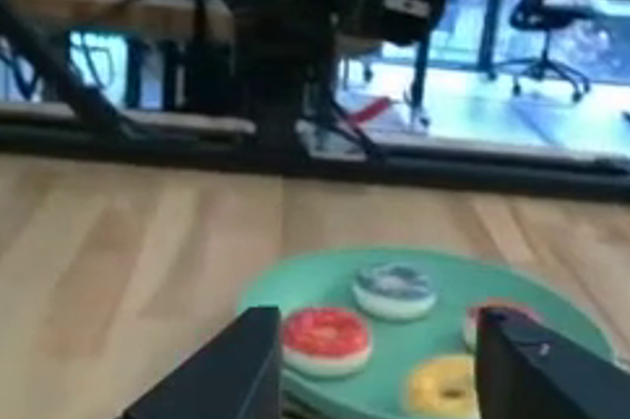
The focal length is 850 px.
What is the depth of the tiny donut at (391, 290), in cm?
49.6
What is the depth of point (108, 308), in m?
0.499
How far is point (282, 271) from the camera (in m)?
0.497
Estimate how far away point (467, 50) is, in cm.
469.0
